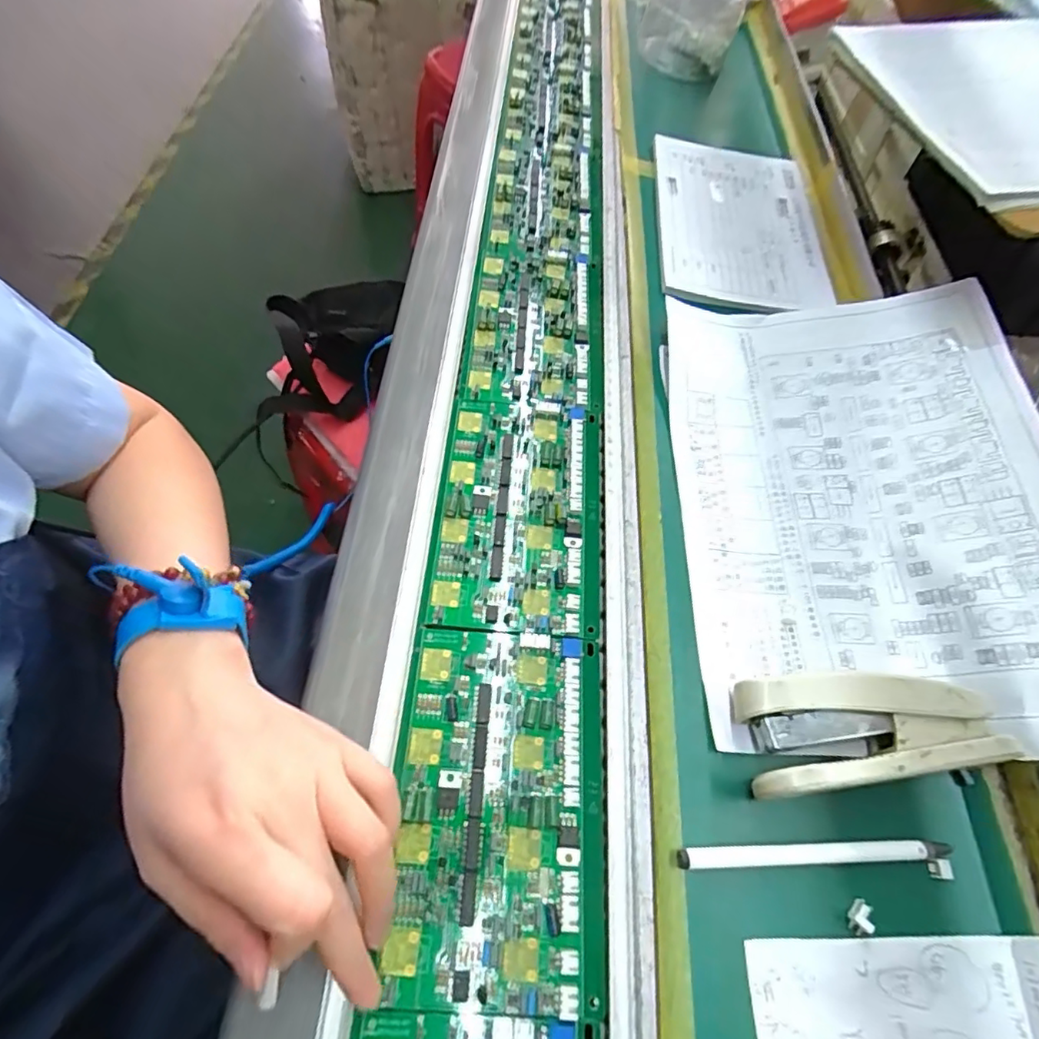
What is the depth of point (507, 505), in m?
0.327
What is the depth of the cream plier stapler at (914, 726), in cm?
25.7
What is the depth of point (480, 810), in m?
0.253
